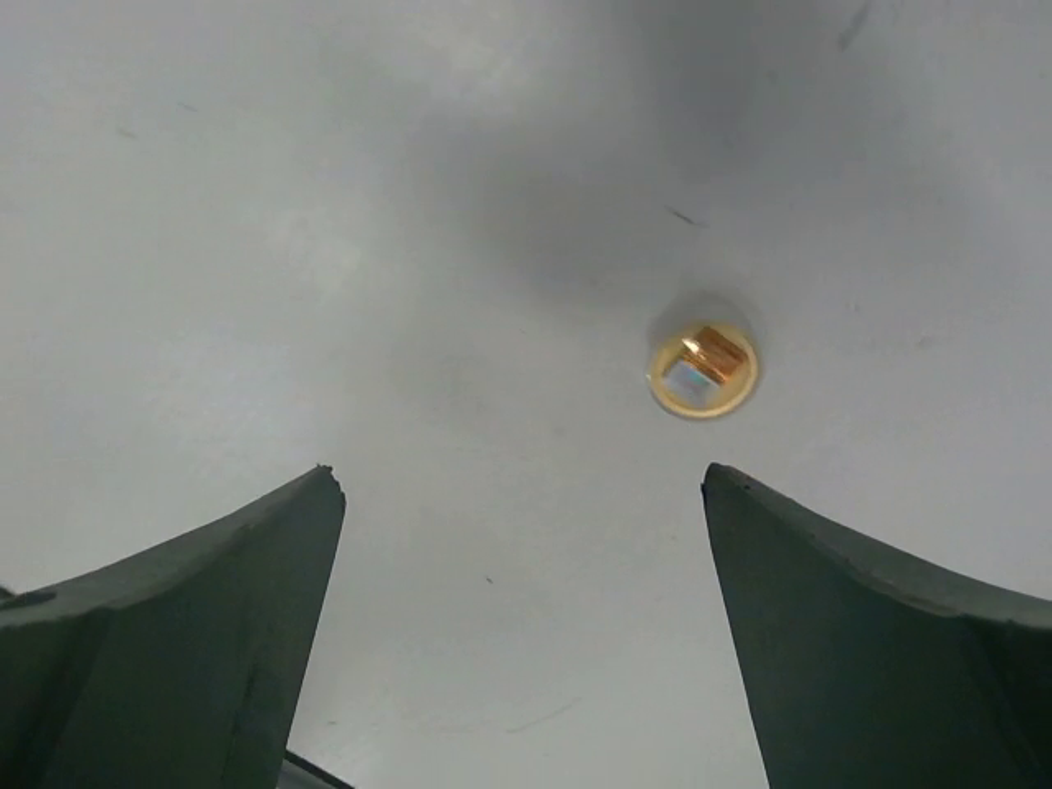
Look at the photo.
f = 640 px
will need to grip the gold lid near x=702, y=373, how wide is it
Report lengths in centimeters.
4 centimeters wide.
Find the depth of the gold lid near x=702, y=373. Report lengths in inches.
The camera is 9 inches from the gold lid near x=702, y=373.
